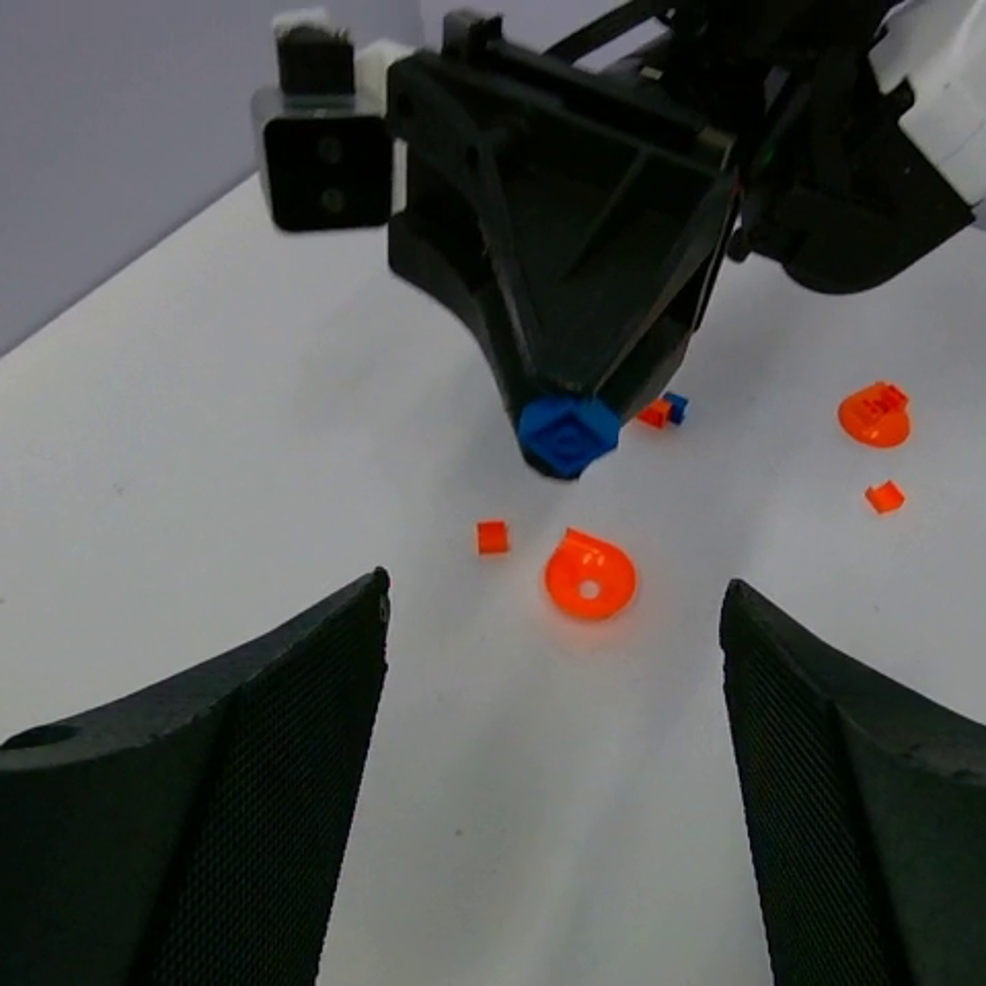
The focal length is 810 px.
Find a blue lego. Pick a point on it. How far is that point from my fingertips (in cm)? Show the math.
Where the fingertips would meet: pixel (550, 593), depth ≈ 14.9 cm
Blue lego: pixel (570, 432), depth ≈ 17.1 cm
Ahead = object depth − fingertip depth = 17.1 − 14.9 = 2.2 cm
Right of the fingertips ≈ 0.3 cm
Down from the fingertips ≈ -3.2 cm
Total distance = √(ahead² + right² + down²) = √(2.2² + 0.3² + (-3.2)²) = 3.9 cm
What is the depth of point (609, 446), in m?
0.174
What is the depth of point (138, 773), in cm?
6.8
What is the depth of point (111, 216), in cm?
55.4
